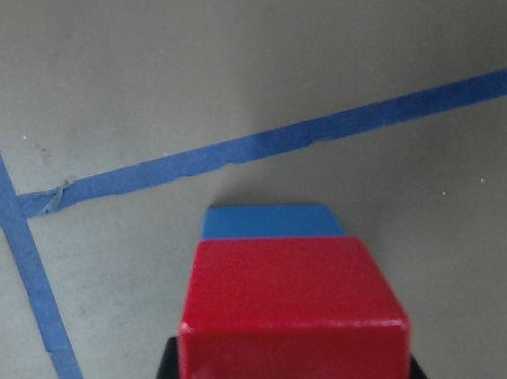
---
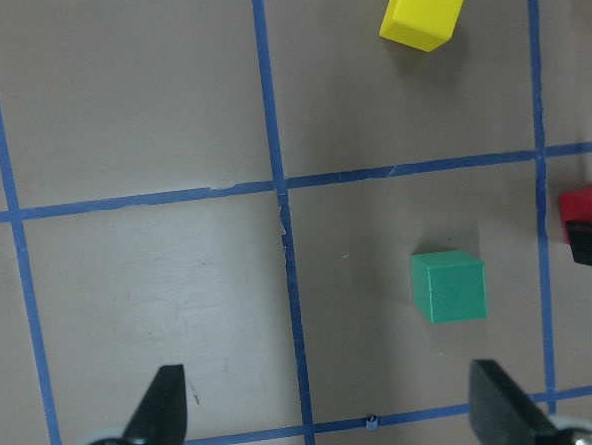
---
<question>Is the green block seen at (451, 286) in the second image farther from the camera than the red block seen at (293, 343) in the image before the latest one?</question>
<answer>Yes</answer>
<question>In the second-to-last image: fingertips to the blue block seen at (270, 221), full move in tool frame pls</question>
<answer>0.2 cm to the left, 3.6 cm up, 3.8 cm forward</answer>
